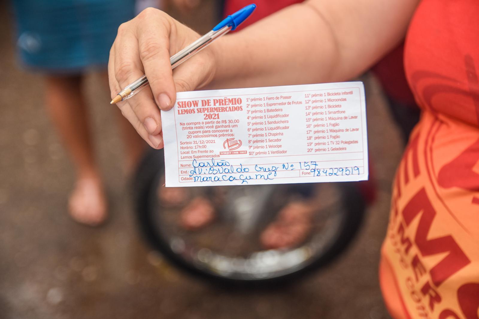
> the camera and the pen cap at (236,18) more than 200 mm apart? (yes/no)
Yes
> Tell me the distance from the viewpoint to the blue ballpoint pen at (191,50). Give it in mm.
474
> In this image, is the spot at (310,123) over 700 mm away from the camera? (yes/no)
No
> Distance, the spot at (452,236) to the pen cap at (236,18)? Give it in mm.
251
